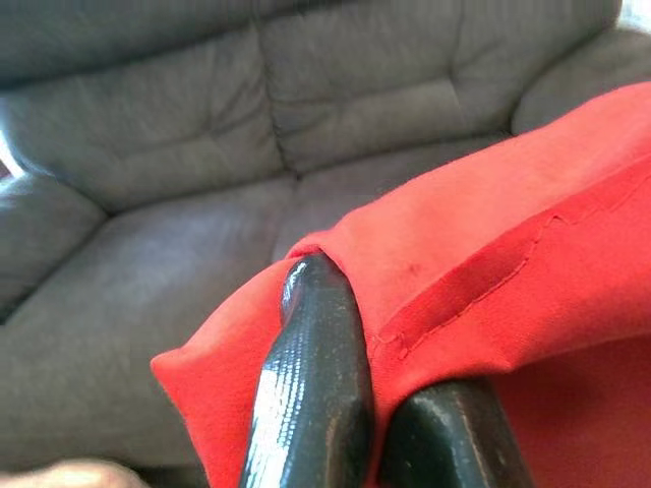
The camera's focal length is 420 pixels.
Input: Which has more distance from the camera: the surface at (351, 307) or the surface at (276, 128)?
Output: The surface at (276, 128) is farther.
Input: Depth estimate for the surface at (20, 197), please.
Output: The camera is 0.890 m from the surface at (20, 197).
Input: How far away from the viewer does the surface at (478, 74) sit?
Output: The camera is 0.826 m from the surface at (478, 74).
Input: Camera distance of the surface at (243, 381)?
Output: The surface at (243, 381) sits about 0.087 m away.
